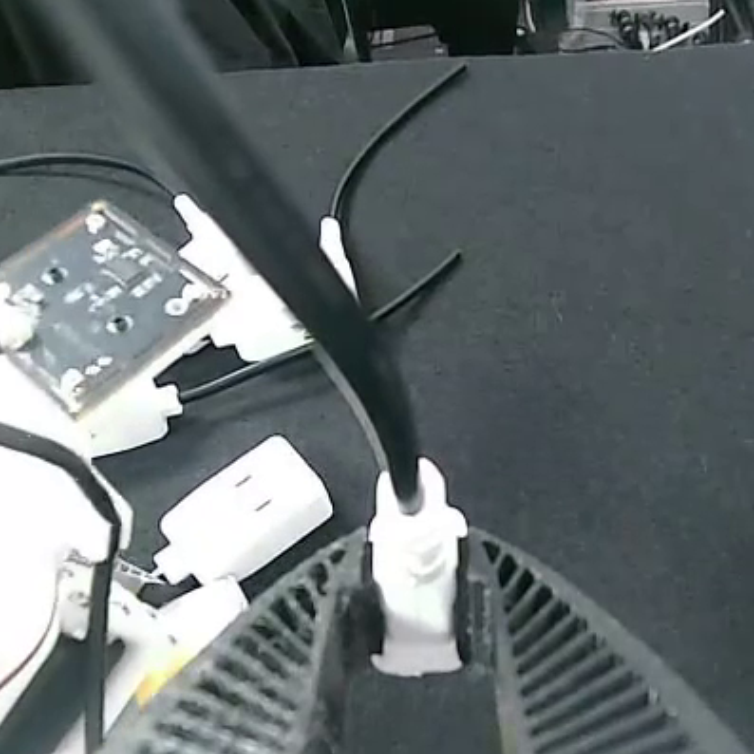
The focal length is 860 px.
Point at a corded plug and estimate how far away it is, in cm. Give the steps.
Position in the image: (414, 612)
Edge pixels: (373, 566), (458, 566)
Apparent span = 458 − 373 = 85 px
True span ≈ 1.2 cm
Distance = focal length × true span / apparent span = 860 × 1.2 / 85 = 12.1 cm
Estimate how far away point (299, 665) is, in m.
0.101
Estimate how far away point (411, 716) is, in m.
0.255
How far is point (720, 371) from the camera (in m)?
0.313
